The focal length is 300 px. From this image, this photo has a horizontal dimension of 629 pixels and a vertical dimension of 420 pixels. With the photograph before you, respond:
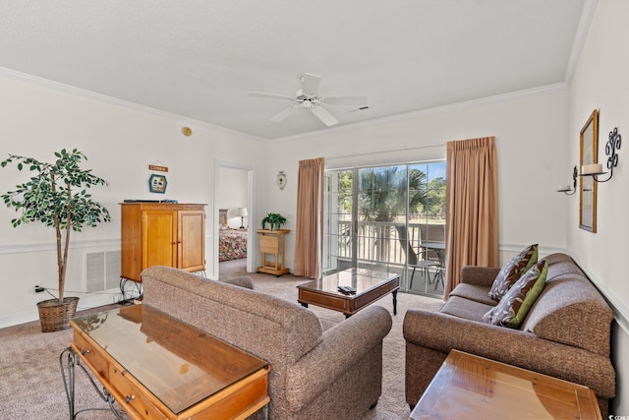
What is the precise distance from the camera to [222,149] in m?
5.41

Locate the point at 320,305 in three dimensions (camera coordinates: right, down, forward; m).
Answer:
(0.06, 0.97, 3.05)

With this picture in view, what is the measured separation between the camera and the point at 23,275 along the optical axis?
3.35 m

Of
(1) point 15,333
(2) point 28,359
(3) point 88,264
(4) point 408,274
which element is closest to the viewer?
(2) point 28,359

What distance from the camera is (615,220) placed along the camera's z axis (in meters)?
1.62

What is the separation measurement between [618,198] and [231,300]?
2.07m

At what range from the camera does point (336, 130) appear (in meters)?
5.36

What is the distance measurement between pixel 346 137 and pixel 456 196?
2.11 metres

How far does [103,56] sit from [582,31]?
13.7ft

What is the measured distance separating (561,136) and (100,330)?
185 inches

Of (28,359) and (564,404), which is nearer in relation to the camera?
(564,404)

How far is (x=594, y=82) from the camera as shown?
2195 millimetres

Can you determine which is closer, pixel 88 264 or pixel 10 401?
pixel 10 401

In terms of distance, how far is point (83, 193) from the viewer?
334 centimetres

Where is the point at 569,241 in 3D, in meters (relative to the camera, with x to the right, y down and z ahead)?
(2.76, 0.34, 3.25)

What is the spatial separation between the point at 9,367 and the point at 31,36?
9.02ft

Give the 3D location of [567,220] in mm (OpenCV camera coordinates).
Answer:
(2878, 123, 3424)

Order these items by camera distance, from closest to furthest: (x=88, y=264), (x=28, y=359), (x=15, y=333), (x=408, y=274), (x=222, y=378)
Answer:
(x=222, y=378), (x=28, y=359), (x=15, y=333), (x=88, y=264), (x=408, y=274)

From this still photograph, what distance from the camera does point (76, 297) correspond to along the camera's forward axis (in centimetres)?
343

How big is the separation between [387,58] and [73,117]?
3756 millimetres

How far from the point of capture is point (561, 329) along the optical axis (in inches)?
56.7

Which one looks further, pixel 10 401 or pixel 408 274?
pixel 408 274

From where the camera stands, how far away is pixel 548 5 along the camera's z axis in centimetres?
214
